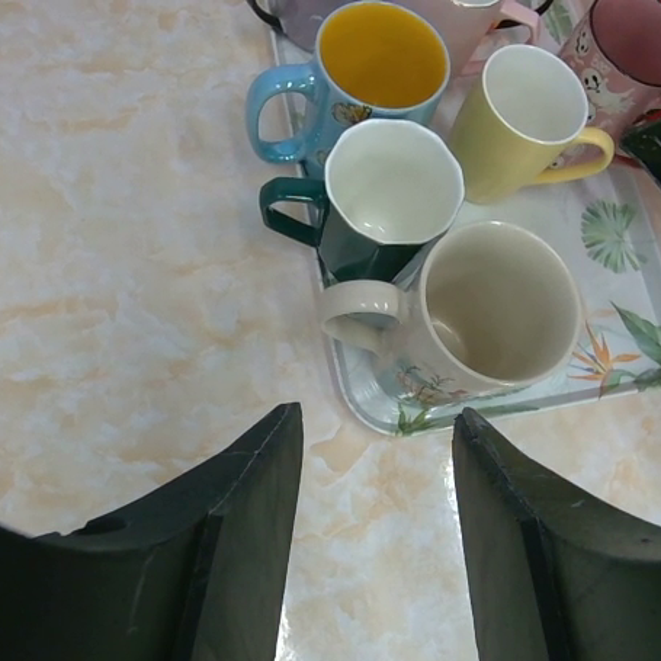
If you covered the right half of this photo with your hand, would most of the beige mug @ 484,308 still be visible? no
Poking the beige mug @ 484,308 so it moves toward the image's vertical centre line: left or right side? right
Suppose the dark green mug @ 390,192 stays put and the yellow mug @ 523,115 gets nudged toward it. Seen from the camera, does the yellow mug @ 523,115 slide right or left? left
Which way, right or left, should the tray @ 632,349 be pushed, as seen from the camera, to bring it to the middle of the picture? left
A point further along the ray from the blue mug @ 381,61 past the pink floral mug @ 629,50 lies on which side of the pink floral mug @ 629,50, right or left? right
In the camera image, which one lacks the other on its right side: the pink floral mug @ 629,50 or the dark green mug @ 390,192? the pink floral mug
